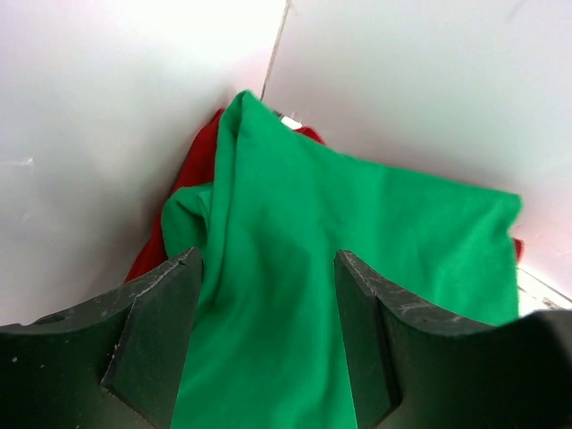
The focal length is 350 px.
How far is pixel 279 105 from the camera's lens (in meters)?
0.28

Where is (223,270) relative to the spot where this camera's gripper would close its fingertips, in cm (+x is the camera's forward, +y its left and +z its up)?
(0.4, 1.9, -0.6)

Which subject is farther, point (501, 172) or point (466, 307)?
point (501, 172)

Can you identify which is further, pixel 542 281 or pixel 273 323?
pixel 542 281

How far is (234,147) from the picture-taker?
0.18 m

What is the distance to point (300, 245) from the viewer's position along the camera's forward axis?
17.3 cm

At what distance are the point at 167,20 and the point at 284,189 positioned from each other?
0.311ft

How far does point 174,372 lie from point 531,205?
0.26 meters

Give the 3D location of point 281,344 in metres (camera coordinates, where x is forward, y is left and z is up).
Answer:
(0.158, -0.001, -0.057)

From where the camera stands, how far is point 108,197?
0.16m

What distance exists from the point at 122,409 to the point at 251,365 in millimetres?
80

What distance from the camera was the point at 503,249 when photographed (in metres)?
0.22

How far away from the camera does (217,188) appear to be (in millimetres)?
162

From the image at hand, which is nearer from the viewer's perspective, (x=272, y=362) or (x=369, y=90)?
(x=272, y=362)

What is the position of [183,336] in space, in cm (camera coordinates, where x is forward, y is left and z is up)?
(12.6, 3.4, -4.3)

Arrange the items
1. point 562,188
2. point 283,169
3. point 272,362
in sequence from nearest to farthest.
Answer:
point 272,362 → point 283,169 → point 562,188

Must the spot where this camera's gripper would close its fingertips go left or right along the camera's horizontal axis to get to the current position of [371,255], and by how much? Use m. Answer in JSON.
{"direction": "right", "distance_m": 0.059}

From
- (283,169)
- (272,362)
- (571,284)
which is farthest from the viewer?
(571,284)

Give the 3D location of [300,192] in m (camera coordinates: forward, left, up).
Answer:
(0.196, -0.012, 0.014)

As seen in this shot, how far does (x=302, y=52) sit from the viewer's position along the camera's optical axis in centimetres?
22.8

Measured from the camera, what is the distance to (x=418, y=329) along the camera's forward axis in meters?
0.06

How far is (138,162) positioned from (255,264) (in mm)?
74

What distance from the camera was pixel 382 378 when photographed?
3.11 inches

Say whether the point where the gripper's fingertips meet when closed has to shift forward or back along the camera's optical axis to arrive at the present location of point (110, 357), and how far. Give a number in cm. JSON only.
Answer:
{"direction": "back", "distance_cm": 7.6}

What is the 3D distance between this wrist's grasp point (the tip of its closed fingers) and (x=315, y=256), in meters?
0.04

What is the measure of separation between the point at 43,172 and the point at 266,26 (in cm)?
15.1

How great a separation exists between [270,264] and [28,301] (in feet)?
0.36
